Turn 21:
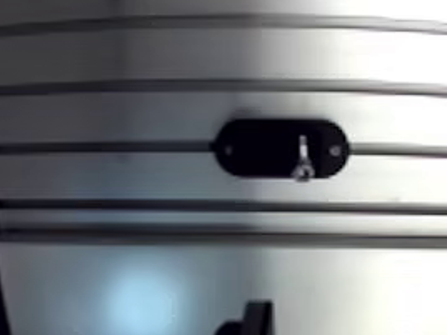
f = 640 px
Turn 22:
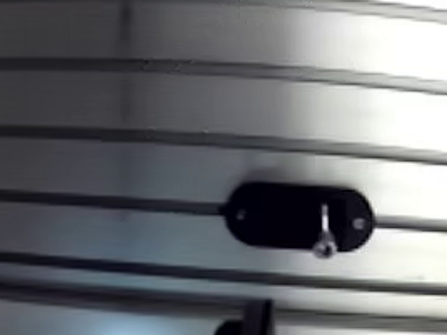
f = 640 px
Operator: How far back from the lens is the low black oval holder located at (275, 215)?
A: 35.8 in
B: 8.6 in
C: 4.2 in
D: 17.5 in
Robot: D
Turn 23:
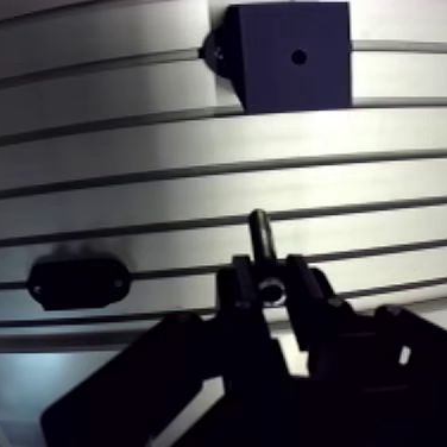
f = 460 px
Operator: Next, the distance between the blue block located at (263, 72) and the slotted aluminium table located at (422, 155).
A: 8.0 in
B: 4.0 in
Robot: A
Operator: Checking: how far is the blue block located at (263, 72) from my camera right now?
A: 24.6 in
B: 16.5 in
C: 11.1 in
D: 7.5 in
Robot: C
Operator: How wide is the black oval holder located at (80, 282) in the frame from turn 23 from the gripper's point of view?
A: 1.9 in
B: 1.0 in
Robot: A
